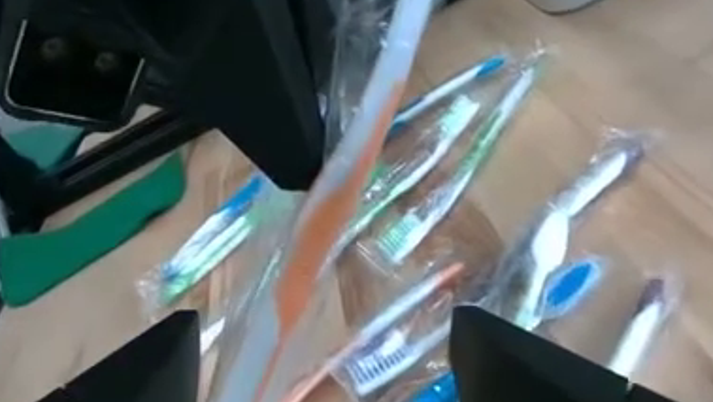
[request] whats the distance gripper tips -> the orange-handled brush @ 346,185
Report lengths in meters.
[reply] 0.026
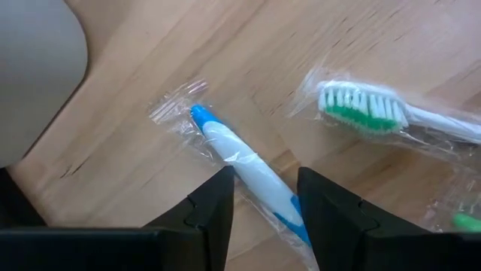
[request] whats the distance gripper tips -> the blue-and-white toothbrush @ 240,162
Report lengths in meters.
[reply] 0.014
